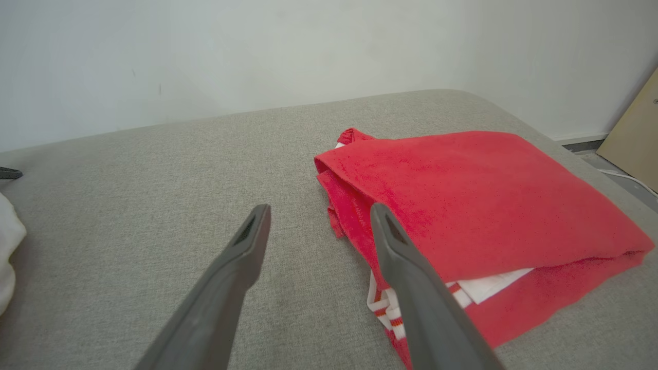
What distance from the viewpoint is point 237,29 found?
0.435 m

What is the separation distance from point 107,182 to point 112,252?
0.097m

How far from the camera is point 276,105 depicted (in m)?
0.531

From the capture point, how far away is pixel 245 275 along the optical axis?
0.078 m

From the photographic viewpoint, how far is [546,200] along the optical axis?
17.0 cm

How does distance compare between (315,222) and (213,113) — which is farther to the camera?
(213,113)

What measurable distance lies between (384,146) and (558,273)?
0.459ft

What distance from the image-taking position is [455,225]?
0.146 metres

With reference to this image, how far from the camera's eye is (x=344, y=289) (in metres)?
0.155

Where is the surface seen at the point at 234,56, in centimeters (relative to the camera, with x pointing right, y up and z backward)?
(-17.0, 23.5, -46.1)

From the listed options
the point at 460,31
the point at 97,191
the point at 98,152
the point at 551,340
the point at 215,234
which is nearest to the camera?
the point at 551,340

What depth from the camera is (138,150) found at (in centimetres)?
28.4

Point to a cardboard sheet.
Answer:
[635,133]

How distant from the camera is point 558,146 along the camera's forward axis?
29.3 cm

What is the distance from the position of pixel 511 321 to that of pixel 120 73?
629mm

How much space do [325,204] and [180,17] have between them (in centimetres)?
43.3

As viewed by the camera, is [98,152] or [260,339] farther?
[98,152]

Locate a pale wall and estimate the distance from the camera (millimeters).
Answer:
(257, 51), 462 millimeters

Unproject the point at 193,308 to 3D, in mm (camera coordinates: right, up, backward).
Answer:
(-33, -31, -62)
